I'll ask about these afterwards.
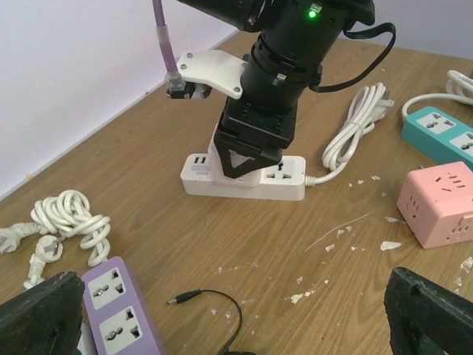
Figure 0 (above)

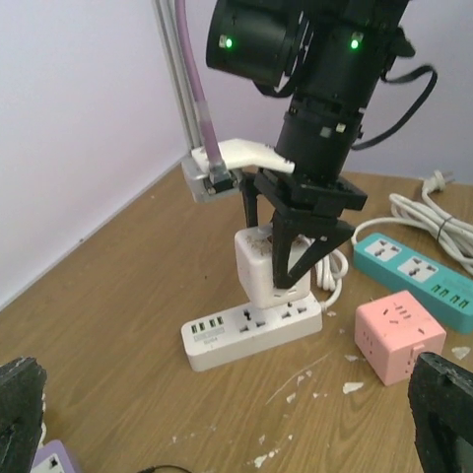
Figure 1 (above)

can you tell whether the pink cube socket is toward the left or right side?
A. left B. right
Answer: B
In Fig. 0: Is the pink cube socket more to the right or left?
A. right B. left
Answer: A
